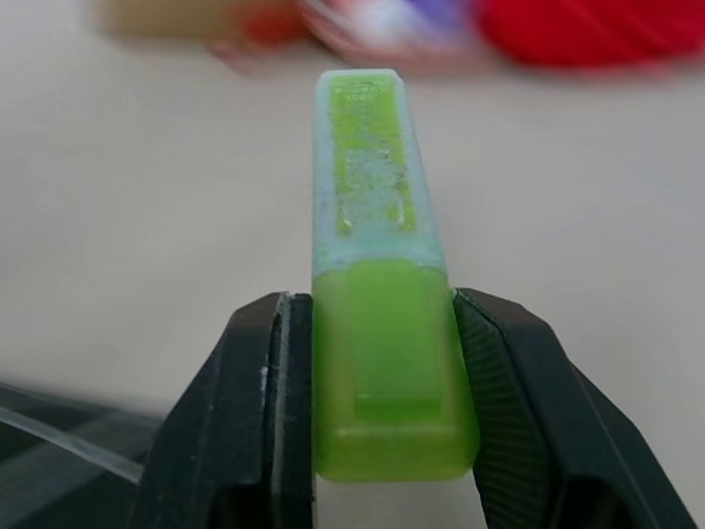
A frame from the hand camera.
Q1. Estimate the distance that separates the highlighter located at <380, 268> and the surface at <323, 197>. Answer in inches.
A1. ~1.0 in

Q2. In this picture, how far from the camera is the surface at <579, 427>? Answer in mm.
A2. ~64 mm

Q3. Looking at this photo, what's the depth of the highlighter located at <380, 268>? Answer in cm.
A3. ~9.3 cm

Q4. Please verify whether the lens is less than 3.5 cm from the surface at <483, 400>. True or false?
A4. false

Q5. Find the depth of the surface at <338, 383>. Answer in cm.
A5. ~7.8 cm

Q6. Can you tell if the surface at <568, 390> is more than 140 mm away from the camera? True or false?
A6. false

